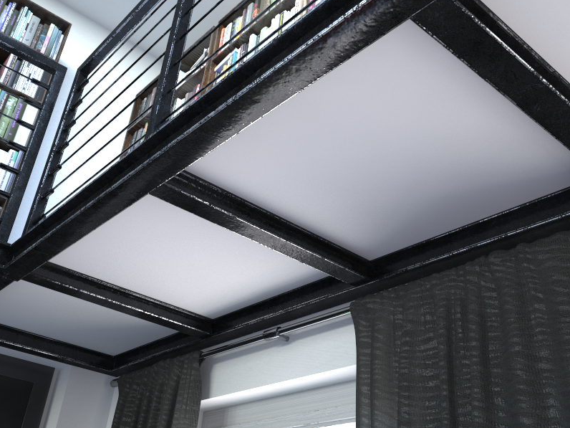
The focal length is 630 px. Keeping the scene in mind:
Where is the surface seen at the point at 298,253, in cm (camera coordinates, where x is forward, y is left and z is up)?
(194, -4, -12)

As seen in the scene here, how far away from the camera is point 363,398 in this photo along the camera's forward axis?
1.89 metres

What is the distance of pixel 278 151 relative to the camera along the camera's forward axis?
62.7 inches

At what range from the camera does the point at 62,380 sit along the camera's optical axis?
3236mm

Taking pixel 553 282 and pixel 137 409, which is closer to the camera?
pixel 553 282

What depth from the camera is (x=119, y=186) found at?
5.42ft

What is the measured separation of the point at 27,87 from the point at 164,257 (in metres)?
1.61

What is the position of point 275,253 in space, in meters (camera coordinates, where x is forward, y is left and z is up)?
(2.11, 0.03, -0.13)

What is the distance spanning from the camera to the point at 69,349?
3.18 meters

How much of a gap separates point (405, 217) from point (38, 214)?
131 centimetres

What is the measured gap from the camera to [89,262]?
7.49 feet

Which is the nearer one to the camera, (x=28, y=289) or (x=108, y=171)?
(x=108, y=171)

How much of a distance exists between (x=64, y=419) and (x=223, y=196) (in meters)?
1.90

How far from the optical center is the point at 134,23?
234cm

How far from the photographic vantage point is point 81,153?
364 centimetres

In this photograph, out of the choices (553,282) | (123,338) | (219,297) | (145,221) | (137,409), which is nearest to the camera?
(553,282)

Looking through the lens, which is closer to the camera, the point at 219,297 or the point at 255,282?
the point at 255,282

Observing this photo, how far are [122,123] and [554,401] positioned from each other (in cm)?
308

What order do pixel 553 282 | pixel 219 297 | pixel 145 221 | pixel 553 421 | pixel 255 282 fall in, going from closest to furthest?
pixel 553 421 → pixel 553 282 → pixel 145 221 → pixel 255 282 → pixel 219 297

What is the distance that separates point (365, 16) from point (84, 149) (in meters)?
2.89

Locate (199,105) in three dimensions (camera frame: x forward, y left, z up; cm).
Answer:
(146, 20, 25)

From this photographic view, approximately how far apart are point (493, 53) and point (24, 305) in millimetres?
2275

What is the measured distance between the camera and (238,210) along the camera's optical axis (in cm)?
182
